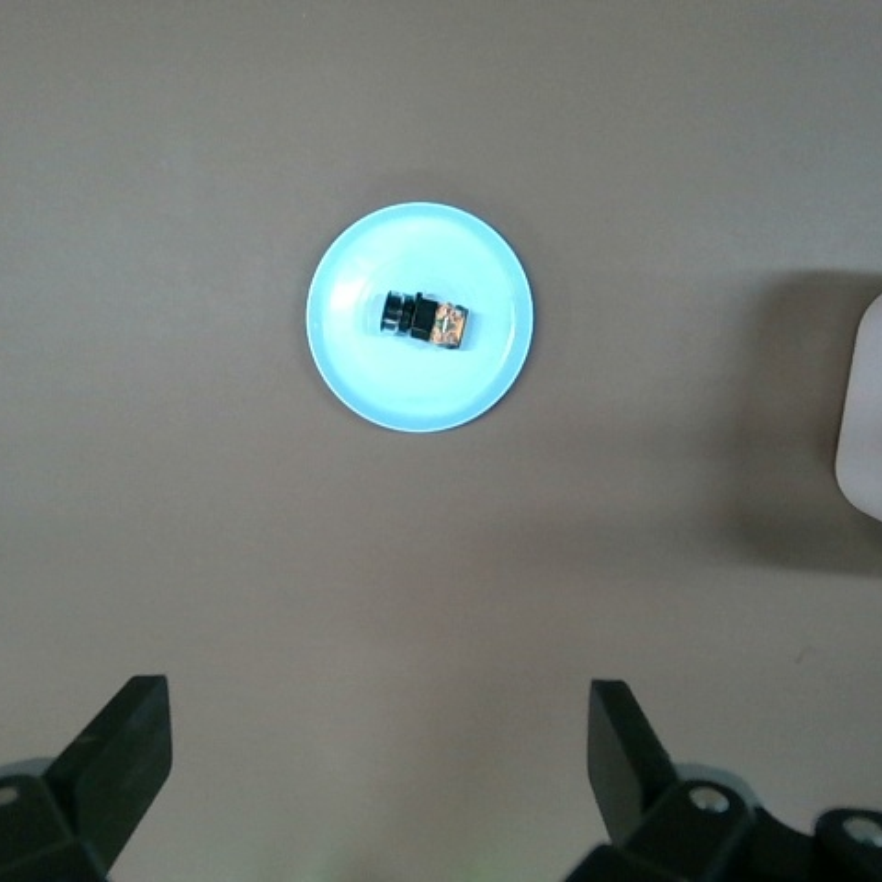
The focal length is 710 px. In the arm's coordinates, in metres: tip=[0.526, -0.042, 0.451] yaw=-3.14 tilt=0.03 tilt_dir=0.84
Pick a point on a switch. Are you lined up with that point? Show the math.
Switch: at (430, 318)
Spot straight below the gripper: (425, 461)
Error right in the picture ≈ 0.007 m
Error up in the picture ≈ 0.120 m
Picture right, in the arm's axes = (cos(yaw), sin(yaw)) = (cos(-3.14), sin(-3.14)) = (-1.000, -0.002)
Picture up, in the arm's axes = (-sin(yaw), cos(yaw)) = (0.002, -1.000)
Move = error right × picture right + error up × picture up = 0.007 × (-1.000, -0.002) + 0.120 × (0.002, -1.000) = (-0.007, -0.120) m
Goal = tip + move = (0.526, -0.042) + (-0.007, -0.120) = (0.519, -0.162) m
Distance to move = √((-0.007)² + (-0.120)²) = 0.120 m
Lined up (within 0.02 m)? 0.120 ≥ 0.02, so no
